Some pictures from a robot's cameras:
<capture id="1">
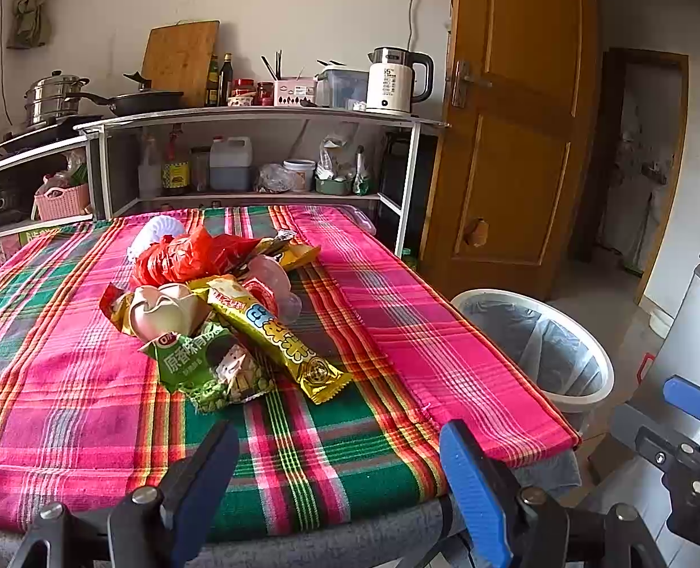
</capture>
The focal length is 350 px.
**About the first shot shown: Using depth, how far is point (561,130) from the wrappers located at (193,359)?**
Somewhere around 160.8 cm.

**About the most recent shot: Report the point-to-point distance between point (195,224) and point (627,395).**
approx 153.7 cm

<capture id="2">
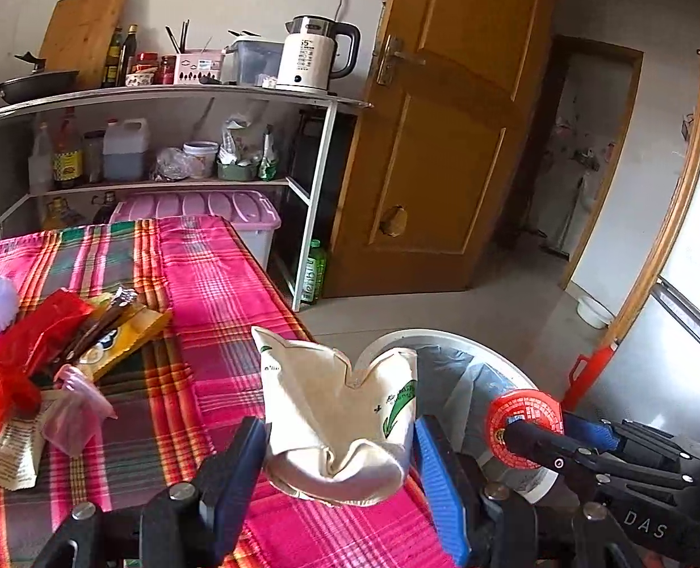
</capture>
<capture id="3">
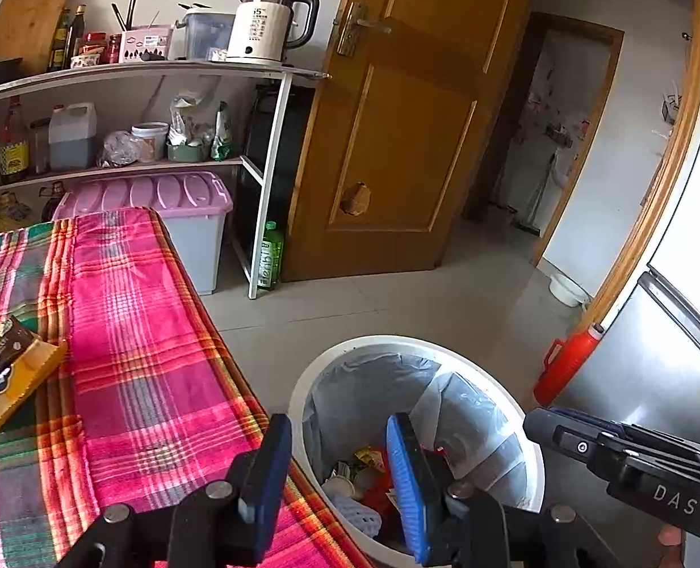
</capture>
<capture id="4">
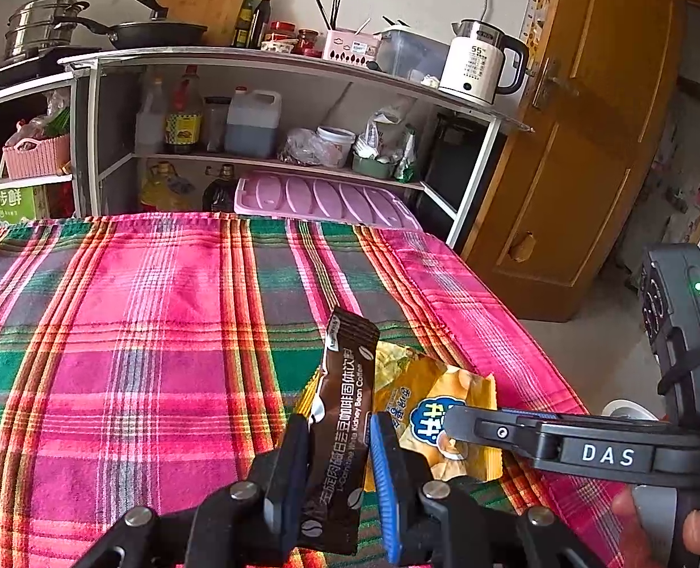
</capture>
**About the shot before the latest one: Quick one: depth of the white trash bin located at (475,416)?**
Somewhere near 35.0 cm.

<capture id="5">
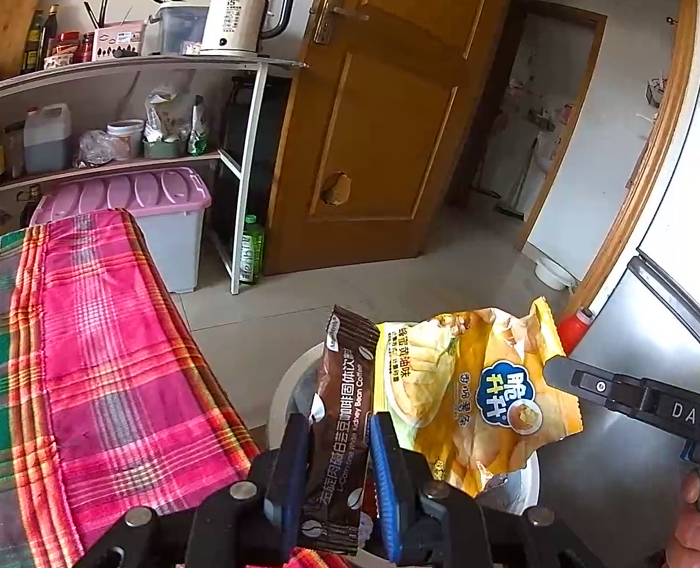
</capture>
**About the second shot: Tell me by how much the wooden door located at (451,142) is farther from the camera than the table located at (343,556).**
Depth difference is 105.9 cm.

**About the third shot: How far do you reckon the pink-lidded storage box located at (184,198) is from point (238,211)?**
I'd say 35.5 cm.

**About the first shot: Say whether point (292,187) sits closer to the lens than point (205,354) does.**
No

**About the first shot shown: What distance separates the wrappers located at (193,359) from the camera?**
The wrappers located at (193,359) sits about 20.4 cm away.

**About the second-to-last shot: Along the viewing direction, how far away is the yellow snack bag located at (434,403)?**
The camera is 18.6 cm from the yellow snack bag located at (434,403).

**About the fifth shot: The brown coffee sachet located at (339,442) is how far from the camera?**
The depth is 10.9 cm.

